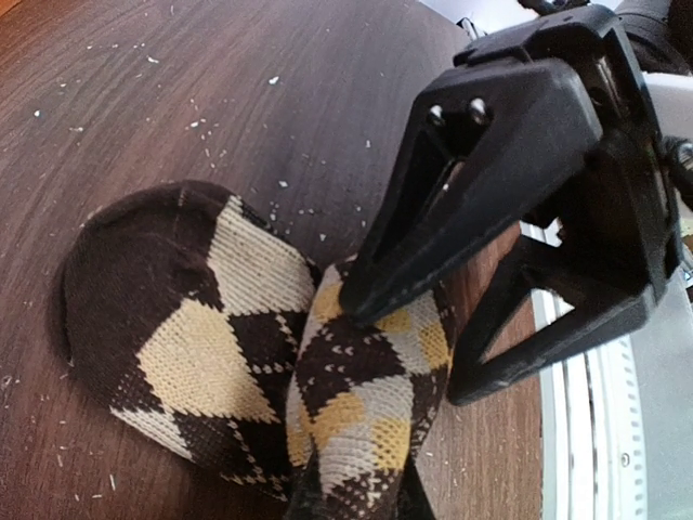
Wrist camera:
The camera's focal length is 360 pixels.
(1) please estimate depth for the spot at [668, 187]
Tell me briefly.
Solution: Around 83 mm.
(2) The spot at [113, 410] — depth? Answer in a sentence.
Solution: Its depth is about 73 mm.
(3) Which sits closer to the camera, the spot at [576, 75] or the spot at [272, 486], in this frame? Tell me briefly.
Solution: The spot at [576, 75].
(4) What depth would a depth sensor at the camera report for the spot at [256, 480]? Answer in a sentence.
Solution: Its depth is about 87 mm.
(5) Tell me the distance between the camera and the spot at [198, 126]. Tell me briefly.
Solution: Approximately 142 mm.
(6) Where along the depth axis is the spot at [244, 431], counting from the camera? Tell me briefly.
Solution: Looks like 89 mm.
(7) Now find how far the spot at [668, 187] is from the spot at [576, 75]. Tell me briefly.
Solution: About 56 mm.
